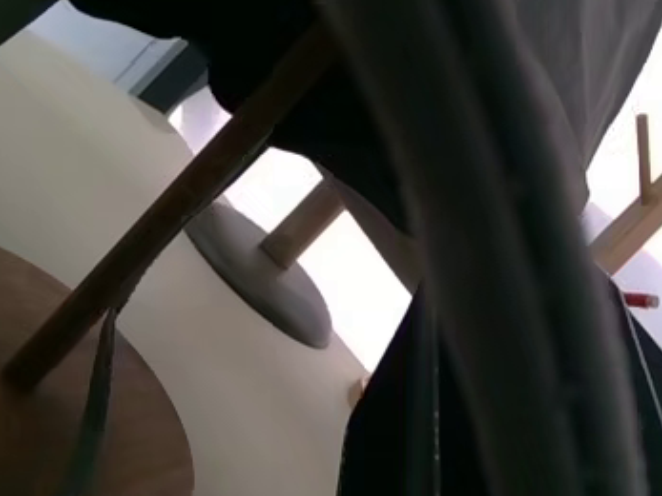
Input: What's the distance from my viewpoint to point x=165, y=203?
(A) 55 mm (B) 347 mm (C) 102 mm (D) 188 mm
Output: (D)
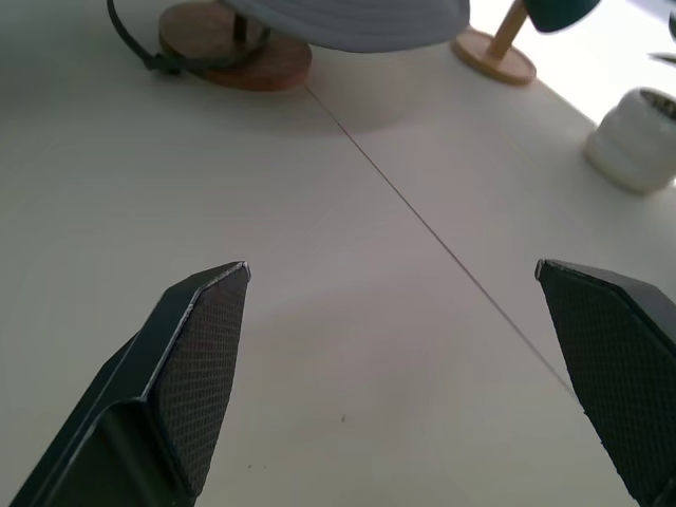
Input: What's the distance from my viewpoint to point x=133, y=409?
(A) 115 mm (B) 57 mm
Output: (B)
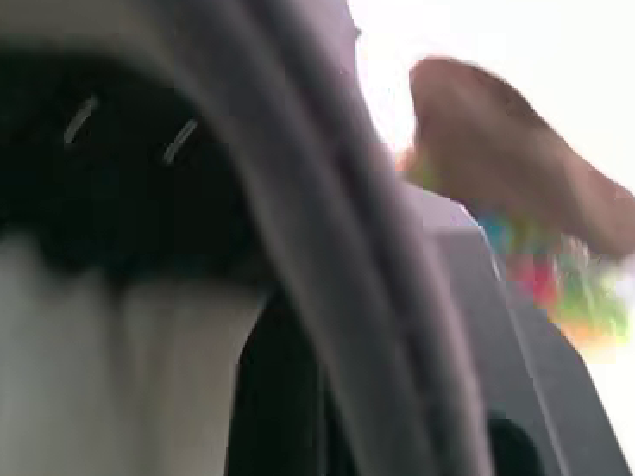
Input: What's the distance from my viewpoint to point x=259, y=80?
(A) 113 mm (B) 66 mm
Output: (B)
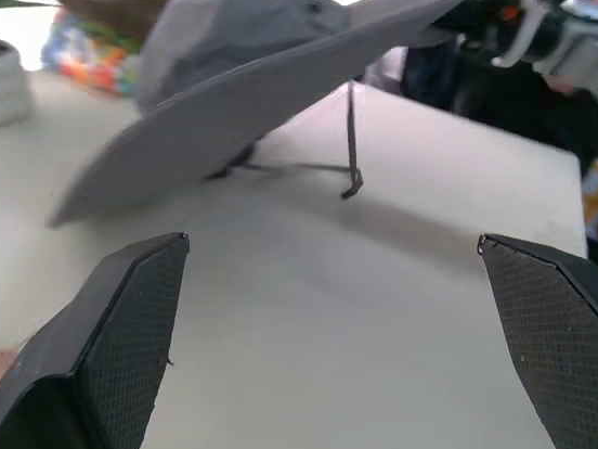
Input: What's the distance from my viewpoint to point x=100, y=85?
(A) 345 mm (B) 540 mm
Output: (B)
